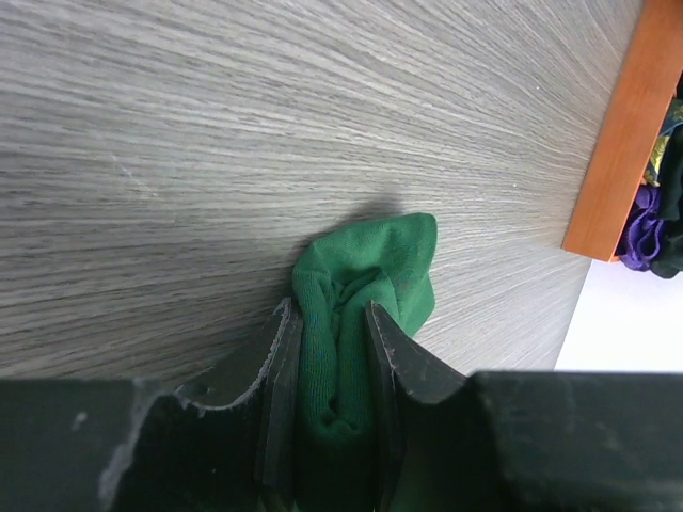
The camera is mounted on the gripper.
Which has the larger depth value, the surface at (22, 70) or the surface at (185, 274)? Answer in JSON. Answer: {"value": "surface at (185, 274)"}
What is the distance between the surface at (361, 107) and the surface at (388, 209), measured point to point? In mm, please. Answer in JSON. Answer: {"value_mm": 49}
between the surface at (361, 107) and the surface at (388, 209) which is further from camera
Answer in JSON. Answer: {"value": "surface at (388, 209)"}
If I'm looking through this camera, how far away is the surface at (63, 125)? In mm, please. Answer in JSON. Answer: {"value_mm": 88}
